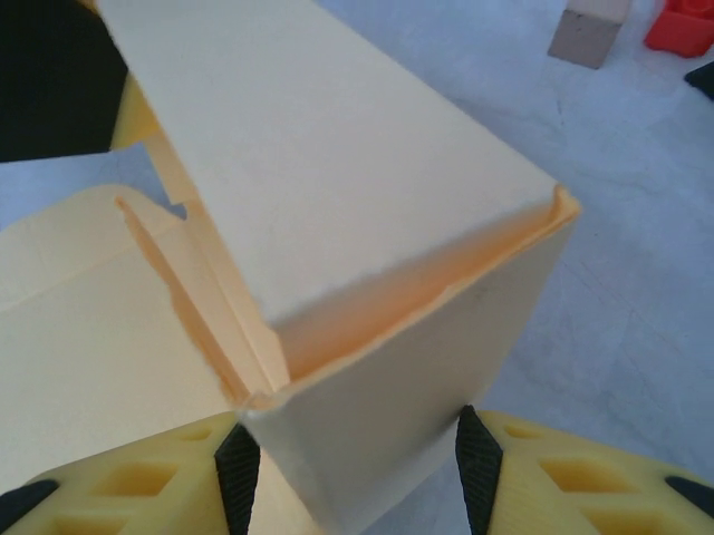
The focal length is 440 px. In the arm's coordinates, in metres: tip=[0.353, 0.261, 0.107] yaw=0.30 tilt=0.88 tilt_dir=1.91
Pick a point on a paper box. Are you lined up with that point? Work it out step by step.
Paper box: at (355, 266)
Where the gripper would land if lowered vertically: (358, 434)
Offset right in the image ≈ 0.002 m
Offset up in the image ≈ 0.016 m
Image right, in the arm's axes = (cos(yaw), sin(yaw)) = (cos(0.30), sin(0.30)) = (0.955, 0.296)
Image up, in the arm's axes = (-sin(yaw), cos(yaw)) = (-0.296, 0.955)
Move = offset right × image right + offset up × image up = 0.002 × (0.955, 0.296) + 0.016 × (-0.296, 0.955) = (-0.003, 0.016) m
New position = tip + move = (0.353, 0.261) + (-0.003, 0.016) = (0.350, 0.277) m
Length of the move = √((-0.003)² + 0.016²) = 0.016 m
Lined up (within 0.02 m)? 0.016 < 0.02, so yes
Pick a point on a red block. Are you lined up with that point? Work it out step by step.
Red block: at (683, 30)
Where the gripper would land if lowered vertically: (358, 434)
Offset right in the image ≈ 0.173 m
Offset up in the image ≈ 0.205 m
Image right, in the arm's axes = (cos(yaw), sin(yaw)) = (cos(0.30), sin(0.30)) = (0.955, 0.296)
Image up, in the arm's axes = (-sin(yaw), cos(yaw)) = (-0.296, 0.955)
Move = offset right × image right + offset up × image up = 0.173 × (0.955, 0.296) + 0.205 × (-0.296, 0.955) = (0.105, 0.247) m
New position = tip + move = (0.353, 0.261) + (0.105, 0.247) = (0.458, 0.508) m
Length of the move = √(0.105² + 0.247²) = 0.268 m
Lined up (within 0.02 m)? 0.268 ≥ 0.02, so no
